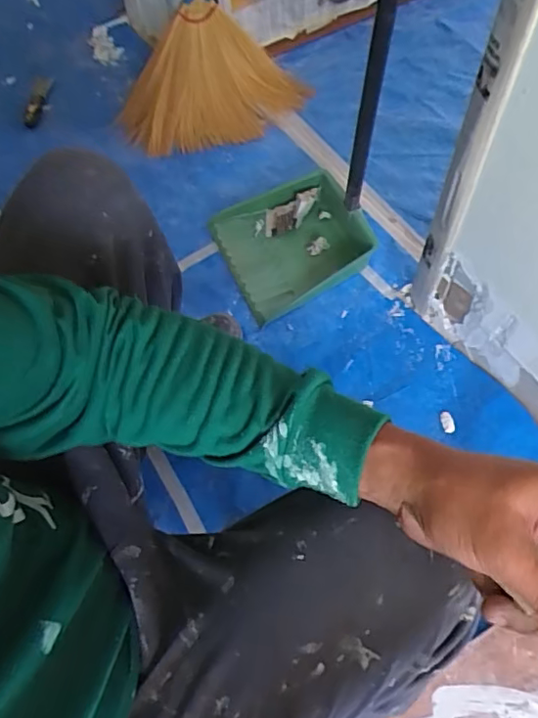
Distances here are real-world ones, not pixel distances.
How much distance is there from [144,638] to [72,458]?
15.8cm

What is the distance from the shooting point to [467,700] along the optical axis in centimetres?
74.0

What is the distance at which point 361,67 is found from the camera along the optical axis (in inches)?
57.28

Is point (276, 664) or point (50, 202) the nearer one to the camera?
point (276, 664)

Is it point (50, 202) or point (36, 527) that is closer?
point (36, 527)

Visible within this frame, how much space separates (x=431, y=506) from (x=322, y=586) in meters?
0.108

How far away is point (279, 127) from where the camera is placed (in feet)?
4.344

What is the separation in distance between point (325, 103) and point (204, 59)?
309mm

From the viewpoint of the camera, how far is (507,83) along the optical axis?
62.6 centimetres

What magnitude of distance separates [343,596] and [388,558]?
0.126 feet

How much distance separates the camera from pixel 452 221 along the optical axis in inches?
32.48

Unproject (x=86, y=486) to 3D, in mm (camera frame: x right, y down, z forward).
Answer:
(-157, 110, 478)

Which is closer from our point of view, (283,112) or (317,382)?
(317,382)

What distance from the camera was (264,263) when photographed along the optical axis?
1.113 m

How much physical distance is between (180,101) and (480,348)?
0.885 metres

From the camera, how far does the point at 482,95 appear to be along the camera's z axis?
66.7cm

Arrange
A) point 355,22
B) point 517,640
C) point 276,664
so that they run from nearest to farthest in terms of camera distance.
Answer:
point 276,664
point 517,640
point 355,22

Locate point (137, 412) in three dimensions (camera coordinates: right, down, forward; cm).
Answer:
(-9.2, 3.7, 39.0)

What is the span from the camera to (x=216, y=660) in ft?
1.253

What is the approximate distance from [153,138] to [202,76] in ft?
0.604

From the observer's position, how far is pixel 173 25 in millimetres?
1256

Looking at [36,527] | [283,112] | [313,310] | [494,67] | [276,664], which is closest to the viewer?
[276,664]

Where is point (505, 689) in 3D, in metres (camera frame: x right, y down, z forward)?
(0.316, 0.442, 0.746)
